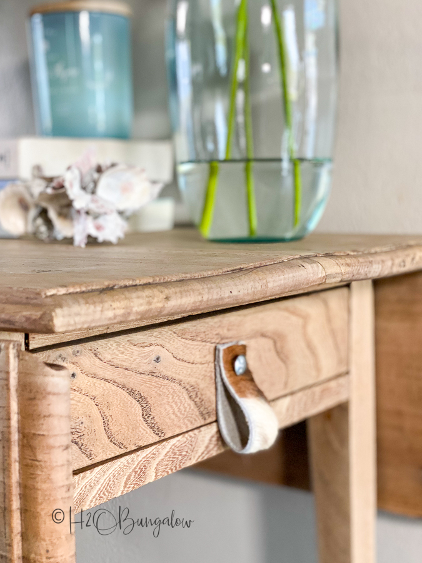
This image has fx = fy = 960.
How far apart are the leather drawer pull near column 242, row 403 and the spot at column 109, row 196 in real space, point to point (mm)? Digits only.
Answer:
263
Let me know the depth of the spot at column 87, row 23. (in mm) Digits only.
Answer:
980
Range to the green plant stem near column 249, row 141 (mm)? Digits only.
Answer:
783
